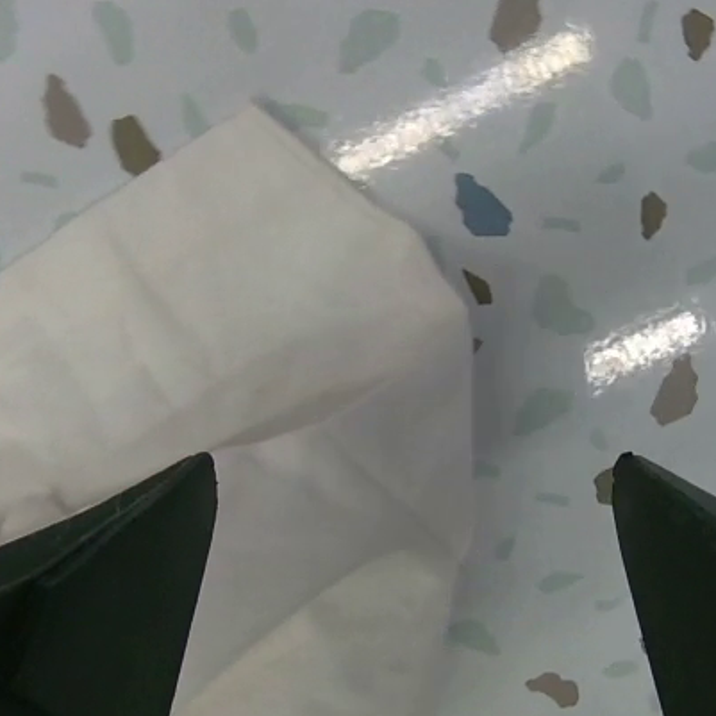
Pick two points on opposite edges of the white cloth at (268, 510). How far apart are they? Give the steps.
True span ~ 18.0 cm
Opposite edges: (52, 240), (431, 712)
Span in pixels = sqrt((431 - 52)**2 + (712 - 240)**2) = 605 px
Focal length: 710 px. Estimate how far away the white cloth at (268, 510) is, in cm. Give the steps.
Distance from the camera = focal length * true span / span in pixels = 710 * 18.0 / 605 = 21.1 cm
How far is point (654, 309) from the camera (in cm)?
21.0
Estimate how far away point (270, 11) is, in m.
0.194
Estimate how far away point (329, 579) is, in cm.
18.5
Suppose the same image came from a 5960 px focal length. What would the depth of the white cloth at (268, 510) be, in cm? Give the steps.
Distance from the camera = focal length * true span / span in pixels = 5960 * 18.0 / 605 = 177.3 cm
